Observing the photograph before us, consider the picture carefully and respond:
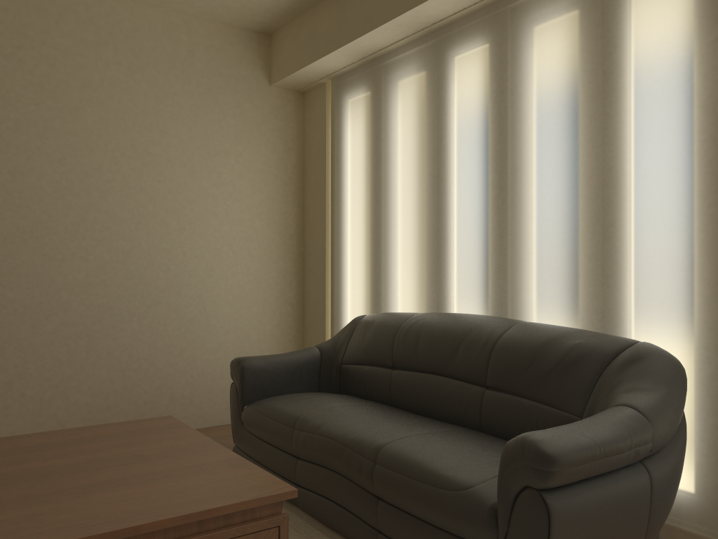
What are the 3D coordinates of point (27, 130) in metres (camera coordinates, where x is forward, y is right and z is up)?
(3.91, -2.08, 0.88)

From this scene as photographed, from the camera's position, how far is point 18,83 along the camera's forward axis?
153 inches

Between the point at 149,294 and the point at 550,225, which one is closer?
the point at 550,225

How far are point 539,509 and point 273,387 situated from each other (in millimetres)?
2063

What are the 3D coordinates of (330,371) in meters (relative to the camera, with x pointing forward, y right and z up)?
(3.79, -0.17, -0.62)

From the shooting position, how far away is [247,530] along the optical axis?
5.93 ft

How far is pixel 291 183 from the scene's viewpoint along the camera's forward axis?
4.98 meters

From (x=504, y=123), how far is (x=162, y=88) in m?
2.48

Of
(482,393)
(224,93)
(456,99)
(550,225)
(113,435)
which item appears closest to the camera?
(113,435)

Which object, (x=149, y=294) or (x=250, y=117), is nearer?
(x=149, y=294)

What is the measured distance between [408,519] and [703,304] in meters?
1.41

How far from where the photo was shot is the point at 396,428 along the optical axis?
267cm

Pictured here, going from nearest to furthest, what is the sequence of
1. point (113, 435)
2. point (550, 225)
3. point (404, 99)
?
point (113, 435) → point (550, 225) → point (404, 99)

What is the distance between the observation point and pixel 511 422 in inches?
104

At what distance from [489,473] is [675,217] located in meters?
1.29

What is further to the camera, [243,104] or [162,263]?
[243,104]

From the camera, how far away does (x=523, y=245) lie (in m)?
3.16

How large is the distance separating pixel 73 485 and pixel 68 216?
8.41ft

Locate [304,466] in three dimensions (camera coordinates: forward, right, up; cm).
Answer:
(292, -26, -92)

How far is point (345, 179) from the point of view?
4507mm

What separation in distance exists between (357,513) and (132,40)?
11.4 ft

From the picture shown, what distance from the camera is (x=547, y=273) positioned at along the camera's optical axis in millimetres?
3038

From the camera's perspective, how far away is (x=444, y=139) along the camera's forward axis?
364 centimetres
